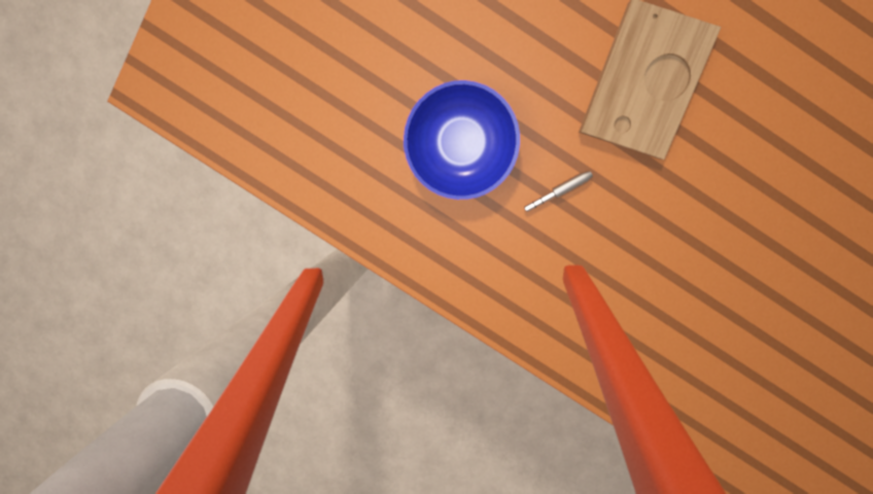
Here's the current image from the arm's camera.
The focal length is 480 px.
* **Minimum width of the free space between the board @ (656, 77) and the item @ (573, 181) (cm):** 2.8 centimetres
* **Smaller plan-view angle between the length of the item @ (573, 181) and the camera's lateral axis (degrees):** 30 degrees
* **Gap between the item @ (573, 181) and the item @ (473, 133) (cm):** 3.7 centimetres
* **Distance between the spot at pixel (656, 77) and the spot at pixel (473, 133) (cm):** 16.0 centimetres
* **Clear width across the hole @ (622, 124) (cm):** 1.5 centimetres
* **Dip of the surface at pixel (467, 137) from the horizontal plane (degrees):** 0 degrees
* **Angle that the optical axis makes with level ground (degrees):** 77 degrees
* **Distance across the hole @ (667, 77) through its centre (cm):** 3.8 centimetres
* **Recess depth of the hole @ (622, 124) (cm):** 0.4 centimetres
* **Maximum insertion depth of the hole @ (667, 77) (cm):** 0.5 centimetres
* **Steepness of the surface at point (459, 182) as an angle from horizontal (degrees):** 44 degrees
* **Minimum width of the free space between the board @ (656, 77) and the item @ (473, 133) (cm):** 5.6 centimetres
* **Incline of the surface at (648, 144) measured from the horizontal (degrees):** 0 degrees
